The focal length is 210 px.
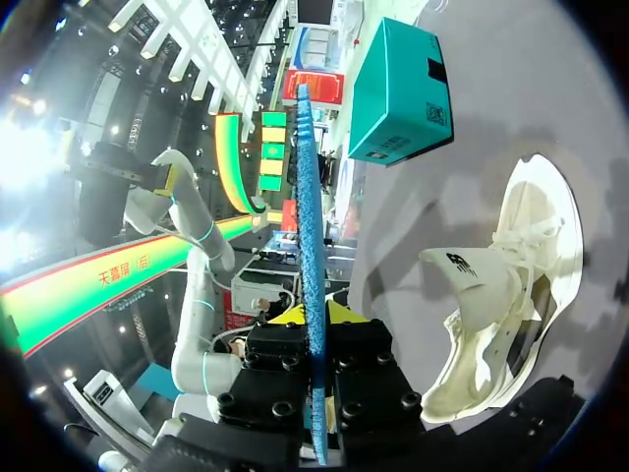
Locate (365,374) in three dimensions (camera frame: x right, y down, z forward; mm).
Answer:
(16, 50, 56)

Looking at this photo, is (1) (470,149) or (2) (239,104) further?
(2) (239,104)

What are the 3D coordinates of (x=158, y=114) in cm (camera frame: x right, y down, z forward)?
(-447.8, -311.8, 389.6)

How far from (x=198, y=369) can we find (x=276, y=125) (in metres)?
8.079

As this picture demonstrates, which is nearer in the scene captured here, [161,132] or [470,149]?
[470,149]

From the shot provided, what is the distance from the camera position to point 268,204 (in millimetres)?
8014

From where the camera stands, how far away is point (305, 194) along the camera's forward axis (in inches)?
2.47

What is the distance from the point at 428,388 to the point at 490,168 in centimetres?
38.9

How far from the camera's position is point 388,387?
49 mm

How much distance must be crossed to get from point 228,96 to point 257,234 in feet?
18.384

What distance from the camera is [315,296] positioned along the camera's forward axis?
0.062 meters

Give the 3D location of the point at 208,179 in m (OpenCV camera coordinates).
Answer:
(-4.072, -1.727, 6.826)

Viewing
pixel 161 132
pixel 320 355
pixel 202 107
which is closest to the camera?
pixel 320 355

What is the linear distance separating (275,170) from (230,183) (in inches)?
71.66

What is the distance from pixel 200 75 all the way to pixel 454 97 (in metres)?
7.711

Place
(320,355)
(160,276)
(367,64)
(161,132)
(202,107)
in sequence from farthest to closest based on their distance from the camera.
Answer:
(202,107), (160,276), (161,132), (367,64), (320,355)

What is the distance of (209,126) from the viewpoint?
6.178m

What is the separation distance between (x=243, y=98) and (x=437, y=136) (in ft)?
28.835

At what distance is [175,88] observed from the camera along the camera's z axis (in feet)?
13.401

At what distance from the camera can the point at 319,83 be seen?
6.297 m

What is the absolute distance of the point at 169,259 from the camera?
17.428 ft

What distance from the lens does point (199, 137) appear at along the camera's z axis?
19.170 ft

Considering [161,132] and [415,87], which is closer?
[415,87]
